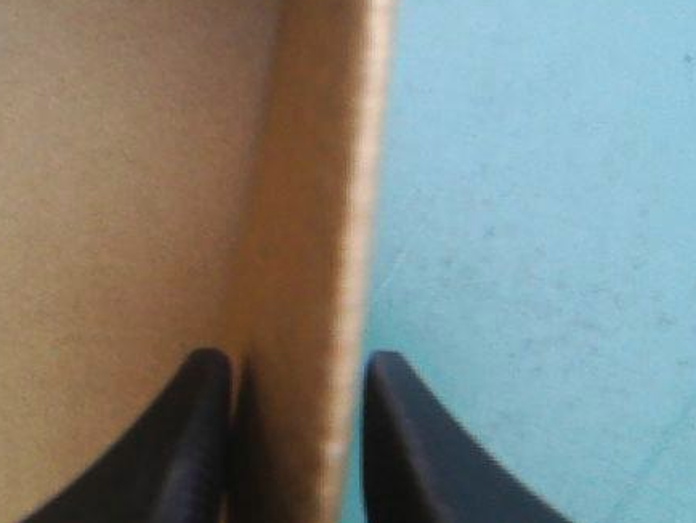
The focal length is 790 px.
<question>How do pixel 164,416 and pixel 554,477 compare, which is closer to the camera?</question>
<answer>Pixel 164,416</answer>
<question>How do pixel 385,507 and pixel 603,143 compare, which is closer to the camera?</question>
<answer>Pixel 385,507</answer>
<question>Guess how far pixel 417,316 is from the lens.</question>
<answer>21.0 cm</answer>
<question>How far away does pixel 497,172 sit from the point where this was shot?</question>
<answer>21.1 cm</answer>
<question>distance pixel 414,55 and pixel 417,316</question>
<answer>6.9 cm</answer>
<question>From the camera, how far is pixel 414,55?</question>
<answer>20.9 cm</answer>
